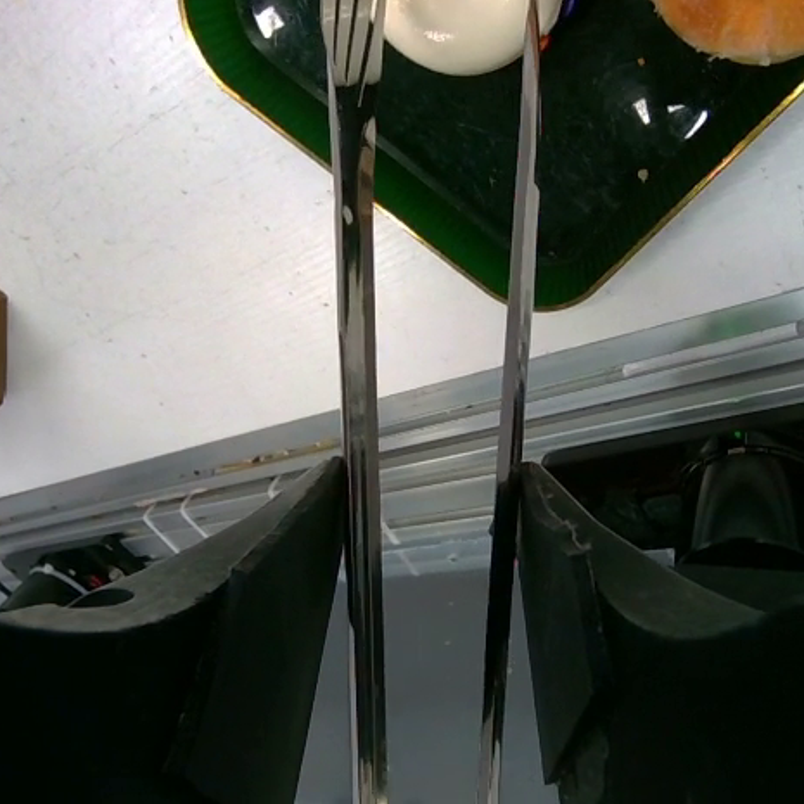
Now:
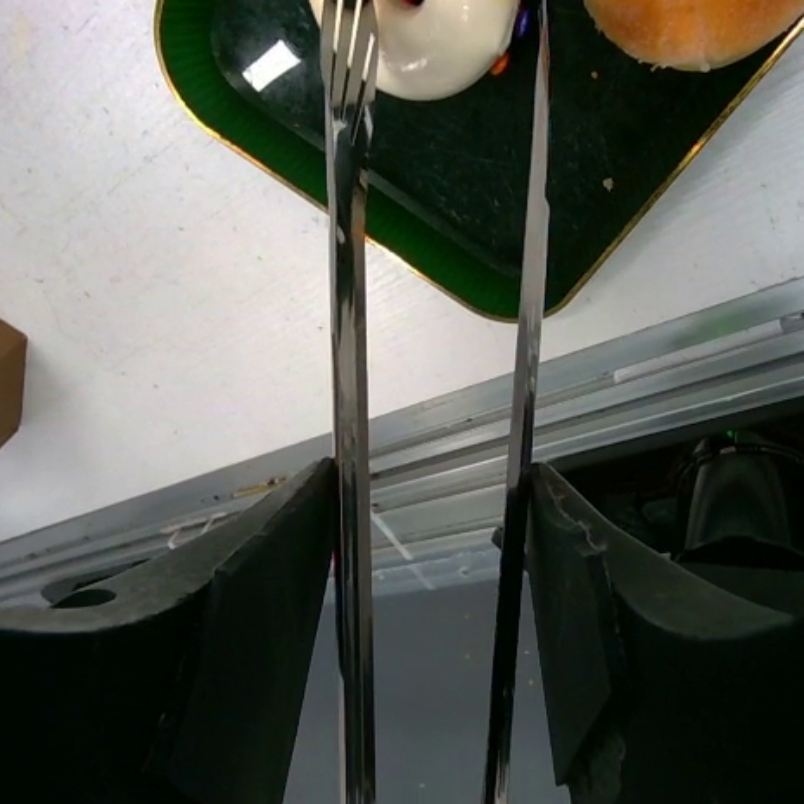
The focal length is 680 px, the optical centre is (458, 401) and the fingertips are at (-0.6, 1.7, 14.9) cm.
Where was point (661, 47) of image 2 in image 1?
[723, 37]
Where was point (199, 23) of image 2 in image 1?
out of view
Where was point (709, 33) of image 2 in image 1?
[776, 26]
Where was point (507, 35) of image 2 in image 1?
[554, 14]
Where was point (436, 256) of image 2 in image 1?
[457, 238]
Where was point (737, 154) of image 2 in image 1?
[777, 154]
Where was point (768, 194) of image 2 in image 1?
[803, 196]
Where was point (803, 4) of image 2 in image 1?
out of view
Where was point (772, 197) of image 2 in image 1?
out of view
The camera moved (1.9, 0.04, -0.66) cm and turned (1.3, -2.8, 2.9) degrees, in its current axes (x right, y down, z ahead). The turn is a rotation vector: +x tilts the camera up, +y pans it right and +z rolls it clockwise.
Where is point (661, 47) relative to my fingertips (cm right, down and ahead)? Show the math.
Same point in image 1: (723, 37)
Lens distortion: small
With the camera's turn undone = (723, 37) rotated by (-1.3, 2.8, -2.9) degrees = (740, 36)
Disparity in x = 740 - 661 = 79 px
Pixels from centre = 740 - 458 = 282 px
Depth = (focal length * move right - pixels from centre * move ahead) / disparity = (680 * 1.9 - 282 * (-0.66)) / 79 = (1292 - (-186.12)) / 79 = 1478.12 / 79 = 18.7 cm
Right of the camera = (x - centre x) * depth / focal length = (661 - 458) * 18.7 / 680 = 5.6 cm
Down from the camera = (y - centre y) * depth / focal length = (47 - 401) * 18.7 / 680 = -9.7 cm
From the fingertips = (right, down, depth) - fingertips = (5.6, -9.7, 18.7) - (-0.6, 1.7, 14.9) = (6.2, -11.4, 3.8) cm
Would closing now pinch that exact spot? no
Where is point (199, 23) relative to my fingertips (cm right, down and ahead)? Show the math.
Same point in image 1: out of view, so can't triangulate
Depth by eye ~ 25.3 cm
Right of the camera ~ -9.8 cm
Down from the camera ~ -14.3 cm
From the fingertips = (right, down, depth) - fingertips = (-9.8, -14.3, 25.3) - (-0.6, 1.7, 14.9) = (-9.2, -16.0, 10.4) cm
Would closing now pinch that exact spot? no
